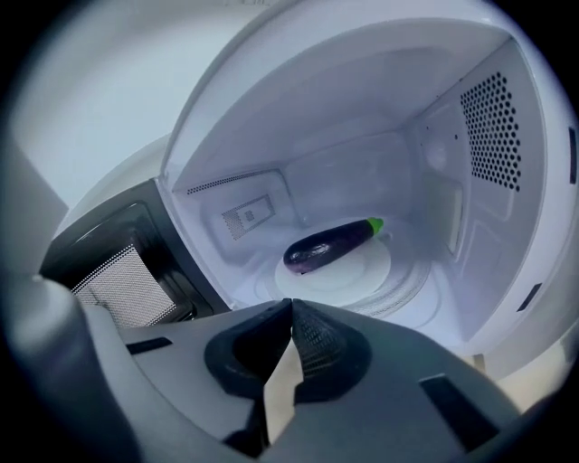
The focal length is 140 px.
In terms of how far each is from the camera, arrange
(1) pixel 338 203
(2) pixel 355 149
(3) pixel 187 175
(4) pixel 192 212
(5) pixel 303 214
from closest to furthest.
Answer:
1. (3) pixel 187 175
2. (4) pixel 192 212
3. (2) pixel 355 149
4. (1) pixel 338 203
5. (5) pixel 303 214

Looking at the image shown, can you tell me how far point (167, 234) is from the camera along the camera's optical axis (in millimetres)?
141

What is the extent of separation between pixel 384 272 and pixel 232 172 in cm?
26.4

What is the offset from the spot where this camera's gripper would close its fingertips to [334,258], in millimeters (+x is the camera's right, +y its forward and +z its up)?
(64, 68, 19)

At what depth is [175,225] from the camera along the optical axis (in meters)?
0.147

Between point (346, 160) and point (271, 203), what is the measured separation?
19.6 cm

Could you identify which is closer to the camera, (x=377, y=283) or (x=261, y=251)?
(x=377, y=283)

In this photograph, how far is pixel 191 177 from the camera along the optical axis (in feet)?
0.423

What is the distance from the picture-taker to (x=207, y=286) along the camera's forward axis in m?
0.179

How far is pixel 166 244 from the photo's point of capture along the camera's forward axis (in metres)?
0.140

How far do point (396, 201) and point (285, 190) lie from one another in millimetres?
265

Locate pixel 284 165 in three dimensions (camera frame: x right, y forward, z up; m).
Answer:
(-0.018, 0.324, 0.169)

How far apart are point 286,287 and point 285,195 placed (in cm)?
24.3

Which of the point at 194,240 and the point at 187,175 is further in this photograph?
the point at 194,240

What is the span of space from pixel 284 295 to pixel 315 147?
0.287m

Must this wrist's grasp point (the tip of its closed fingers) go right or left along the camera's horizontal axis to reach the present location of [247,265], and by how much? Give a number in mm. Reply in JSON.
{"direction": "left", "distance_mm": 73}

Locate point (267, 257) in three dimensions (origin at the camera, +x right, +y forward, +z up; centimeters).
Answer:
(-5.0, 27.3, -5.0)

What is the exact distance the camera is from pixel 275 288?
0.193 metres

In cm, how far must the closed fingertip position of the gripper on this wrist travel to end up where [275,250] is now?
19.2

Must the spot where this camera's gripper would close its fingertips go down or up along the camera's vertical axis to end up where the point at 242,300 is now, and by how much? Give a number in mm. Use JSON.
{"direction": "down", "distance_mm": 53}

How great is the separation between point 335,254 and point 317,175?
0.702ft

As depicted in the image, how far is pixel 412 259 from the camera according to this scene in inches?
5.57

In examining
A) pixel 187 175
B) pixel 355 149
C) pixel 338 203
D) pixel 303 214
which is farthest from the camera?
pixel 303 214

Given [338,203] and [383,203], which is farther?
[338,203]

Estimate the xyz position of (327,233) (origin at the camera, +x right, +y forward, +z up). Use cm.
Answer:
(4.7, 17.3, -0.1)

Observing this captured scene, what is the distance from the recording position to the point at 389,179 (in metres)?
0.232

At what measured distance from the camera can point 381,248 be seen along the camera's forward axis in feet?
0.607
